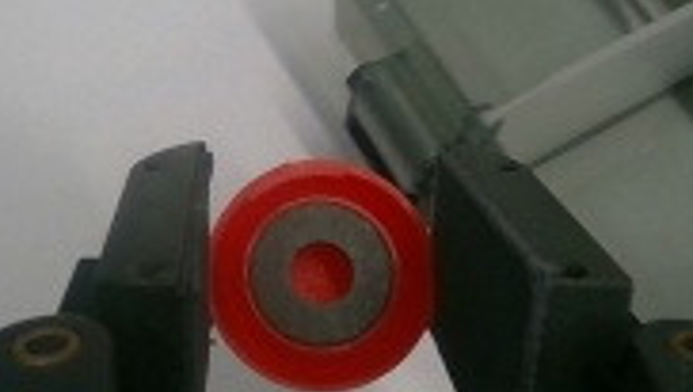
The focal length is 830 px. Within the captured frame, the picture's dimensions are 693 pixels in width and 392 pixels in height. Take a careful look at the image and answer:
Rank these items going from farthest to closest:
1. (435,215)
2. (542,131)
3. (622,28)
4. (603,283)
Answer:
(622,28) → (542,131) → (435,215) → (603,283)

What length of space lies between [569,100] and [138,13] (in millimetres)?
96

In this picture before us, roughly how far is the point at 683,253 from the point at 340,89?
7.4 centimetres

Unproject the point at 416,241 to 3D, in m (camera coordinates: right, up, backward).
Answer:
(0.007, -0.005, -0.091)

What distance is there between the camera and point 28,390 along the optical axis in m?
0.060

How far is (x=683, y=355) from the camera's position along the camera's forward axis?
70 mm

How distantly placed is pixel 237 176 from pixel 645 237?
0.080m

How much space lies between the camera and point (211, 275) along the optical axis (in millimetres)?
89

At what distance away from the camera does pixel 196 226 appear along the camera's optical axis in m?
0.081

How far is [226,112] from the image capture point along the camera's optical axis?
0.576 ft

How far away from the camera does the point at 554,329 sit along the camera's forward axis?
7.2cm

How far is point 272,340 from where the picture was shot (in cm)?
8.8

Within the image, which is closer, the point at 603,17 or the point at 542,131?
the point at 542,131

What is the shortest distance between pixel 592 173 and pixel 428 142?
47 mm

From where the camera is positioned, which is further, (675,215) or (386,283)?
(675,215)

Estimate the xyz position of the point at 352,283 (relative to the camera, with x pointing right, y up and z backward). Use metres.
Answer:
(0.000, -0.009, -0.090)

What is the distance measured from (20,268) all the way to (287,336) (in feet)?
0.315

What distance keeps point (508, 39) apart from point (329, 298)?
0.352 ft

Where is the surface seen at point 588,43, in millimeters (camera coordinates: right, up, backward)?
(50, 32, -181)

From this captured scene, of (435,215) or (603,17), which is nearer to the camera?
(435,215)

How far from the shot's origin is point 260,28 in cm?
18.2

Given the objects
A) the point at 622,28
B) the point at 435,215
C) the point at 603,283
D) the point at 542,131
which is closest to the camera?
the point at 603,283

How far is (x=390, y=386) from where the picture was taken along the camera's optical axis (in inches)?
6.20
